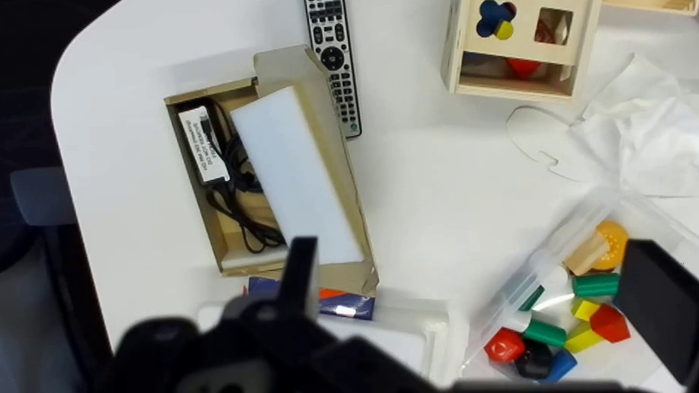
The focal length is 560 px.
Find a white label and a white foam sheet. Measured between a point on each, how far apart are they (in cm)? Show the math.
White label: at (210, 165), depth ≈ 78.7 cm
White foam sheet: at (268, 120), depth ≈ 71.7 cm
Gap across the image ≈ 10.8 cm
Depth gap = 78.7 − 71.7 = 7.0 cm
Total distance = √(gap across the image² + depth gap²) = √(10.8² + 7.0²) = 12.9 cm
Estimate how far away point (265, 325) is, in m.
0.110
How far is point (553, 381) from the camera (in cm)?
84.4
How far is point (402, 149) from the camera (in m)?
0.792
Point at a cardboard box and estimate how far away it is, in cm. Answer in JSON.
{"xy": [288, 69], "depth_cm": 68.5}
